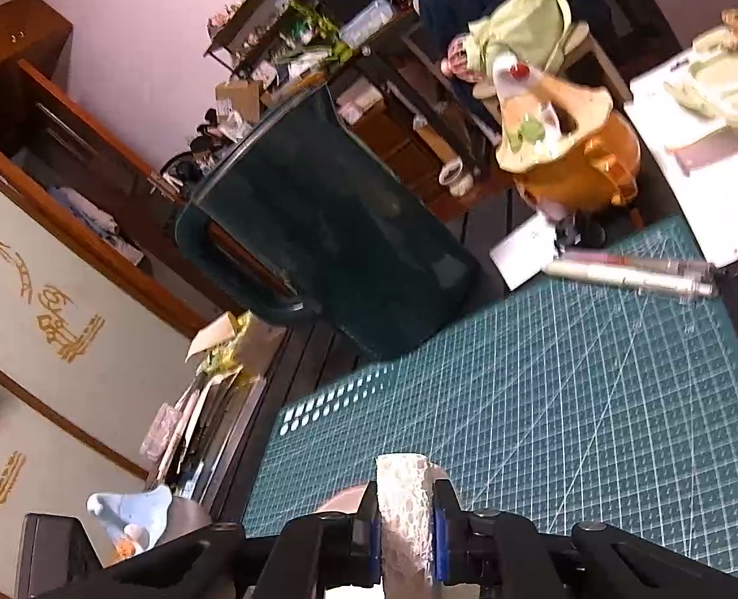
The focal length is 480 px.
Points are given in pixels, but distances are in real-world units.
The direct distance between the spot at pixel (217, 80) and the spot at pixel (304, 549) works out to 103.5 inches.
Along the optical axis, the spot at pixel (602, 97) is offset behind the spot at pixel (304, 549) by 10.1 inches.
Seen from the camera, the spot at pixel (435, 123) lies at a depth of 73.4 inches.
The distance from the camera to the spot at pixel (217, 80) is 89.4 inches.
